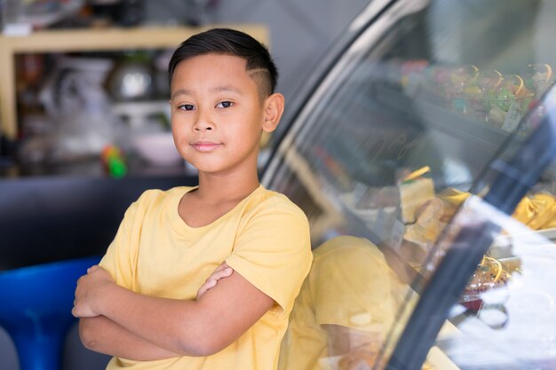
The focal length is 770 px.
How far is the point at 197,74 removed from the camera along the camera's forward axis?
1.01 metres

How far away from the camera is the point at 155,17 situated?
129 inches

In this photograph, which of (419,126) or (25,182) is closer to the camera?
(419,126)

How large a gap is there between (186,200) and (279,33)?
2422 millimetres

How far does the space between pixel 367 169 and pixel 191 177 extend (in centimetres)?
109

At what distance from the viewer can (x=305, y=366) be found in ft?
3.66

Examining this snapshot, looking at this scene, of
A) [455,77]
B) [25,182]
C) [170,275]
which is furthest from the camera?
[25,182]

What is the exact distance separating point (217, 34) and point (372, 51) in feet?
2.12

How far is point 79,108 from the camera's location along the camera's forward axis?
279 cm

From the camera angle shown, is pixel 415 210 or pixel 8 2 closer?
pixel 415 210

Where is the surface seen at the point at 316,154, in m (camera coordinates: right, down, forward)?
(0.08, -0.06, 1.63)

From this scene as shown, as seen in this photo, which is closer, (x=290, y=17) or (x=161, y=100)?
(x=161, y=100)

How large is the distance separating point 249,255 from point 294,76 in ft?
8.35

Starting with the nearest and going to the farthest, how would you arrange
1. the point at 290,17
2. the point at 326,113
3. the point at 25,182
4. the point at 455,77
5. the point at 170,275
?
the point at 170,275, the point at 455,77, the point at 326,113, the point at 25,182, the point at 290,17

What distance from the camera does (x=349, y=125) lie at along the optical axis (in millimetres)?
1594

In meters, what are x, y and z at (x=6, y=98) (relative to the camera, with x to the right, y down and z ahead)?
(-0.94, -0.30, 2.68)

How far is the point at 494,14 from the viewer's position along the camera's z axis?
4.23 feet

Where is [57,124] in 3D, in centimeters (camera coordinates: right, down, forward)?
(-79, -22, 277)

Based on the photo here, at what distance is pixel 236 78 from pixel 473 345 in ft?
1.47

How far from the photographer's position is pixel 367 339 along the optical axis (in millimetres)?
1052

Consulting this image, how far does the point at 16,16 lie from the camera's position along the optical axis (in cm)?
274

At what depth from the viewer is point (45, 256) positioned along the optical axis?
252 centimetres

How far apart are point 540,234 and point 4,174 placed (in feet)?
6.52
